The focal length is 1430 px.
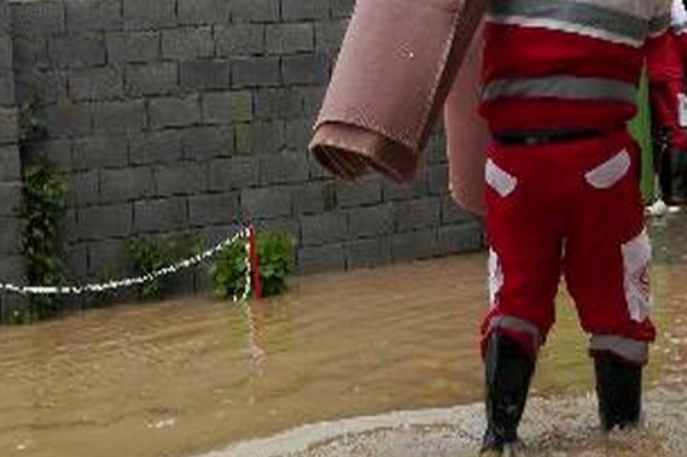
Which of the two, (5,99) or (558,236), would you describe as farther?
(5,99)

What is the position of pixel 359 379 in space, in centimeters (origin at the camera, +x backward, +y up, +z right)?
(-519, -54, 5)

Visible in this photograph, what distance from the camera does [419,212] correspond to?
960 cm

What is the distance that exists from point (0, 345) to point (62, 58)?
7.02 ft

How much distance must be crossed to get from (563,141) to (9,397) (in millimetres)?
2758

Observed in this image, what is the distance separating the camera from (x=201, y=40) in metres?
8.95

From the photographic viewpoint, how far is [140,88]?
8.72m

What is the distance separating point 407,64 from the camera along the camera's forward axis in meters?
3.40

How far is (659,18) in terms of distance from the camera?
3.62 m

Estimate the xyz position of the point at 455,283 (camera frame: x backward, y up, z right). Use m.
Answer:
(-8.03, -0.31, 0.62)

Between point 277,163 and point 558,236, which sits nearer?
point 558,236

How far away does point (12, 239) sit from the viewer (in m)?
7.96

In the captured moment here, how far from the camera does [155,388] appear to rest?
17.4 feet

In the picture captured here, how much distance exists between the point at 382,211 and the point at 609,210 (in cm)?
595

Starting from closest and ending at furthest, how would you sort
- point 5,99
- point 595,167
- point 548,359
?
point 595,167 < point 548,359 < point 5,99

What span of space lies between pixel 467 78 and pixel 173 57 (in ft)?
17.3

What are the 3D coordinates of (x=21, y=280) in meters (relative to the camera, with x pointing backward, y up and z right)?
(-7.96, -0.29, -1.81)

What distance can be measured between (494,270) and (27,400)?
2.32m

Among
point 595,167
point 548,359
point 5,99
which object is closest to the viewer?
point 595,167

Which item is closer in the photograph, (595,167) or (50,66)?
(595,167)

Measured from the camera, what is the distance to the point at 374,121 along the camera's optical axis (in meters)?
3.39

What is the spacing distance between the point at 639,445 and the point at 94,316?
15.8ft

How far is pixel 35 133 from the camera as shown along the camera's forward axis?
8292 mm
